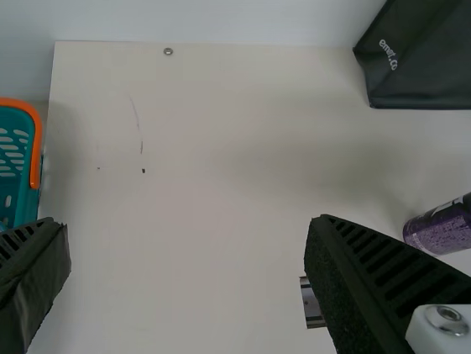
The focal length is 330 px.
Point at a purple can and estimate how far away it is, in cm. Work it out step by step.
Position in the image: (447, 229)
Endpoints: (437, 207), (456, 251)
Apparent size = sqrt((456 - 437)**2 + (251 - 207)**2) = 48 px
True size ~ 5.4 cm
Distance from the camera = focal length * true size / apparent size = 330 * 5.4 / 48 = 37.1 cm
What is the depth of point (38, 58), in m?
0.517
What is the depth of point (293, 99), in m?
0.503
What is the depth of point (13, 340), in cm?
8.1
